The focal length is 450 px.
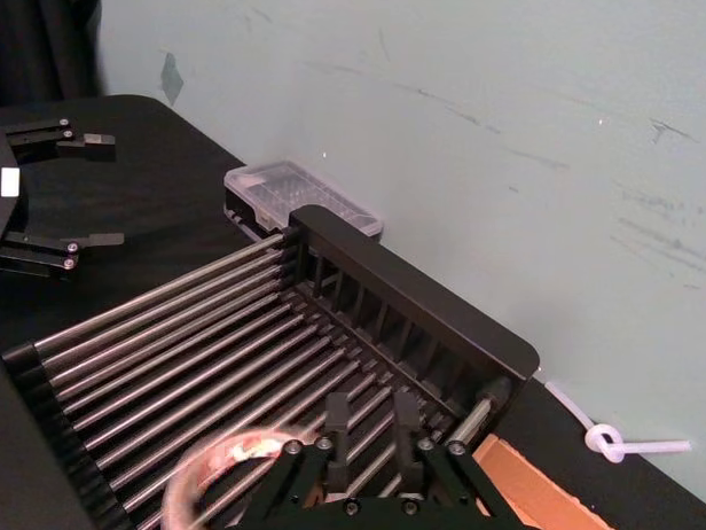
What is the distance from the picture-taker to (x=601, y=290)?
316mm

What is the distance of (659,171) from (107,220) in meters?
0.480

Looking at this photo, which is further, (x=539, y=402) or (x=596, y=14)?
(x=539, y=402)

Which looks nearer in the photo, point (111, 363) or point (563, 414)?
point (111, 363)

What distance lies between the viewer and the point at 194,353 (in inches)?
13.57

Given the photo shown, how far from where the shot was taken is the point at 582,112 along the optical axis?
0.286 metres

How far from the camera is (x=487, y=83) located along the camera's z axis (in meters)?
0.326

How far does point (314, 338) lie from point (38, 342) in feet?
0.630

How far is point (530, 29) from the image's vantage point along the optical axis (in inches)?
11.53

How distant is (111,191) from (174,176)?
0.075m

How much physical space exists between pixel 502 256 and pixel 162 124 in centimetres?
53.9

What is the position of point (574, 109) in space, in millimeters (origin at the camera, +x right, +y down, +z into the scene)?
(143, -100, 289)

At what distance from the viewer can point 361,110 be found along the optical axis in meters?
0.426

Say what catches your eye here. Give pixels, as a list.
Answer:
- white cable tie (611, 439)

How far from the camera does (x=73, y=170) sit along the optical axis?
529 millimetres

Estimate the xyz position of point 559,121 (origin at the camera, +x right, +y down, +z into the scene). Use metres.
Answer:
(0.138, -0.096, 0.299)

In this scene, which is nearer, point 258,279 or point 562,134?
point 562,134

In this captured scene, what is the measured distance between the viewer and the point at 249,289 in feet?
1.212
